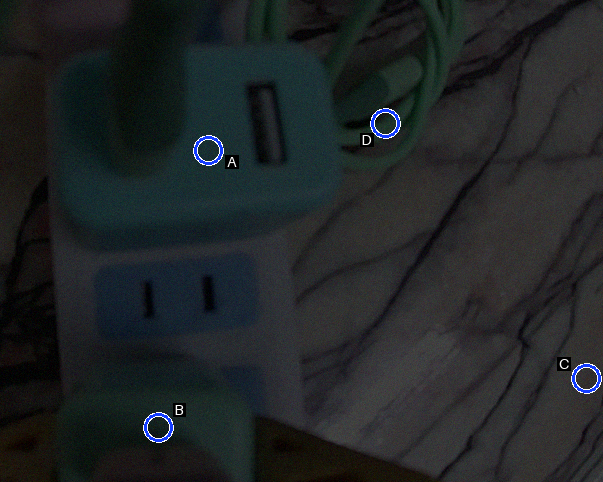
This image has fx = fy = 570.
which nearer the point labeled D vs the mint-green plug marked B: The mint-green plug marked B.
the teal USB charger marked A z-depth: 7.5cm.
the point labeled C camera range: 17.9cm.
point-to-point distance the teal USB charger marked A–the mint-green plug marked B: 3.7cm.
